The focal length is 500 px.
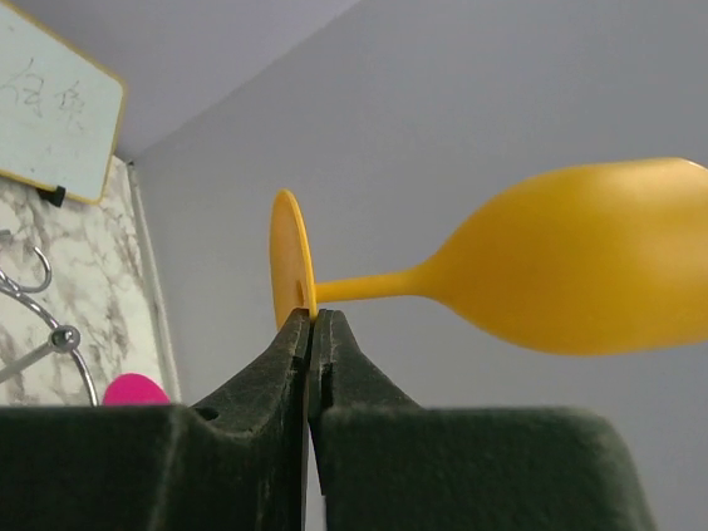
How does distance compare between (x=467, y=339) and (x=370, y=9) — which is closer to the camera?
(x=467, y=339)

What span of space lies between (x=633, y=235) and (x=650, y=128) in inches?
22.42

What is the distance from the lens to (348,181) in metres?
0.788

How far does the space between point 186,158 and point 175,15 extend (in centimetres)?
25.9

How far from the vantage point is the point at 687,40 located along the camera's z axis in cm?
64.7

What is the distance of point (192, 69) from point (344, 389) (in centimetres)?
93.5

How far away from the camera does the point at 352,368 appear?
0.316 feet

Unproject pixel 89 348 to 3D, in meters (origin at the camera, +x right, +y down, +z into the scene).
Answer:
(-0.354, 0.111, 0.649)

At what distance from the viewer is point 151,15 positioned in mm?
777

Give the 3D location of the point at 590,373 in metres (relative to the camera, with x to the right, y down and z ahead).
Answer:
(0.272, 0.124, 0.575)

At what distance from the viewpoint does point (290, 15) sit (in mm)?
871

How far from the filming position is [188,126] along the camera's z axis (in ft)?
3.209

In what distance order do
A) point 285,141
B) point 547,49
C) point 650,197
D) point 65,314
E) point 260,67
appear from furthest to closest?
point 260,67
point 285,141
point 547,49
point 65,314
point 650,197

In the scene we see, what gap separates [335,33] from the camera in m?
0.905

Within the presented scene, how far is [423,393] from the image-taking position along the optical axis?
0.639 meters

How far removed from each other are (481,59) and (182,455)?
0.829 meters

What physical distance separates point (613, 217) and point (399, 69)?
0.723 m

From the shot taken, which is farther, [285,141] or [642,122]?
[285,141]

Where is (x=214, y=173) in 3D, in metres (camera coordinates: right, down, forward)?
(-0.261, -0.171, 0.910)

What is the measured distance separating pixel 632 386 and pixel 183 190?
78.3cm

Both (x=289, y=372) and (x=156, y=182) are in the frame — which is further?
(x=156, y=182)

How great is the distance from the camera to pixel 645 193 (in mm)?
171

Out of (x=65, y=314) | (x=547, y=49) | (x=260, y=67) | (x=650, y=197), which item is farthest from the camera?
(x=260, y=67)
